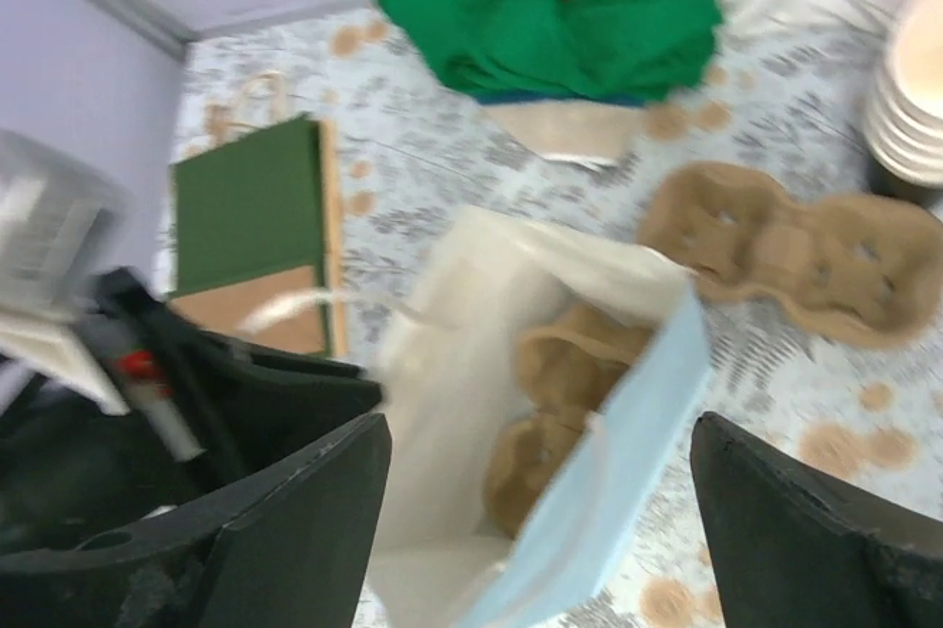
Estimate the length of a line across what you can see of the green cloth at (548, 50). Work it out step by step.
Physical span ≈ 26.5 cm
Edges: (419, 50), (714, 50)
Span in the image = 714 - 419 = 295 px
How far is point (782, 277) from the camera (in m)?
0.452
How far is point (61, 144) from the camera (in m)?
0.674
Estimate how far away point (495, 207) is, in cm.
59.9
